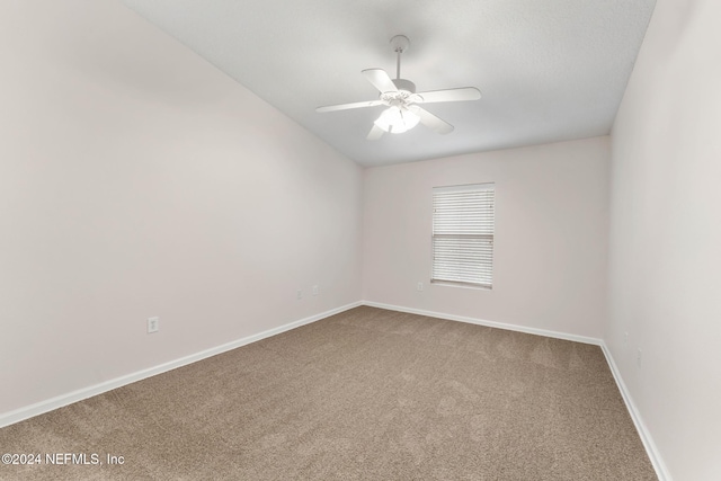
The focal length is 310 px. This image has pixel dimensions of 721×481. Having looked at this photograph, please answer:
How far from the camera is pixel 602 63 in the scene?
225cm

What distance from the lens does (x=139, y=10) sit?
2.34 metres

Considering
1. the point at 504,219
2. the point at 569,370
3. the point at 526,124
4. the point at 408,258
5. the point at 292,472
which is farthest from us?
the point at 408,258

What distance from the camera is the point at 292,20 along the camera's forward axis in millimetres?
2258

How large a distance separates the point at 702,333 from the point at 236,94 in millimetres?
3630

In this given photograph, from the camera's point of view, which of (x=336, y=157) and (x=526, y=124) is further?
(x=336, y=157)

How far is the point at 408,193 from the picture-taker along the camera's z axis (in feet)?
15.2

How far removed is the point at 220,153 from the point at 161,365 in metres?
1.93

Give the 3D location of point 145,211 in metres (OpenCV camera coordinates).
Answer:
(-1.69, -0.23, 2.45)

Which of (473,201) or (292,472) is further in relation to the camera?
(473,201)

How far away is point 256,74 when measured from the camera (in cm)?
295

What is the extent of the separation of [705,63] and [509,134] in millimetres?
2324

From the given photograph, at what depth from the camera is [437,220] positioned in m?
4.48

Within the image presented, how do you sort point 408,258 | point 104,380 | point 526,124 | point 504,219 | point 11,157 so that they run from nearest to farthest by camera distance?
1. point 11,157
2. point 104,380
3. point 526,124
4. point 504,219
5. point 408,258

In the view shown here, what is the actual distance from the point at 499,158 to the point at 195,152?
3.43 meters

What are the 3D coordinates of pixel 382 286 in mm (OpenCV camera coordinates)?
(347, 729, 4922)

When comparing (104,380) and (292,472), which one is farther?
(104,380)

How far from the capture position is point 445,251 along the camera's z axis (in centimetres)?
443

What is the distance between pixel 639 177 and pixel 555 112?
1.16 m

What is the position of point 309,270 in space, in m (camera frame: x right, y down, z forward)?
(-0.67, 0.39, 4.05)

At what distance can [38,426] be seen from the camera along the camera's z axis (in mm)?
1812

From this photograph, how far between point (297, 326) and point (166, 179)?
218cm

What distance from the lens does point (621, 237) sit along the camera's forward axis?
2586mm
